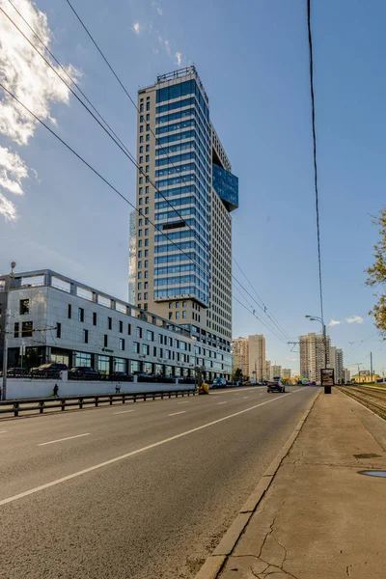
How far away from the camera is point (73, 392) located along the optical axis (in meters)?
42.5

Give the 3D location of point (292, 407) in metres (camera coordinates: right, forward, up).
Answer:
(5.50, 23.97, -6.51)

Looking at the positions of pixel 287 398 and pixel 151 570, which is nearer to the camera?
pixel 151 570

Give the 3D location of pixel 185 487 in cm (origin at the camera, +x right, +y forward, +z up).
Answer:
(-11, 659, -301)

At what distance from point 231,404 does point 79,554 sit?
2279 cm

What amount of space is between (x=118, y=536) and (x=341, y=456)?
5.70 metres

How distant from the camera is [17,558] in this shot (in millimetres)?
3990

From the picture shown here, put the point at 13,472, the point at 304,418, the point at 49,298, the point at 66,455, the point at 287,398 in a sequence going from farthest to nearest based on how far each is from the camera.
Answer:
the point at 49,298 > the point at 287,398 > the point at 304,418 > the point at 66,455 > the point at 13,472

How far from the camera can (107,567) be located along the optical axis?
3.84 metres

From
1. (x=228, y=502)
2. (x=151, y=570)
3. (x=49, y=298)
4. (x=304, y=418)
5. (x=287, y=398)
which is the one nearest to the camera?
(x=151, y=570)

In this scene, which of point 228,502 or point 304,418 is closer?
point 228,502

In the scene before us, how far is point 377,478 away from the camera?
22.3 feet

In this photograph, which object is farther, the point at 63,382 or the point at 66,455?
the point at 63,382

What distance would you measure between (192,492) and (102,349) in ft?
185

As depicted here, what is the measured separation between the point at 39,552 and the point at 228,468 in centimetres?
457

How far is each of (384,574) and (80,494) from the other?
13.5ft

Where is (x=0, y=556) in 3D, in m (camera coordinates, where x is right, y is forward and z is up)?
(-1.78, 4.03, -2.47)

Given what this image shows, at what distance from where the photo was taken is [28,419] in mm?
19172

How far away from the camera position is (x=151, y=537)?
4.54 meters

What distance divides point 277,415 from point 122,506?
14.6 meters

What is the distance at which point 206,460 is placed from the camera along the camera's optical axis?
8.71m

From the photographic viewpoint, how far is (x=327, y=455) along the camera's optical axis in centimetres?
888

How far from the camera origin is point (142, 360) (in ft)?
244
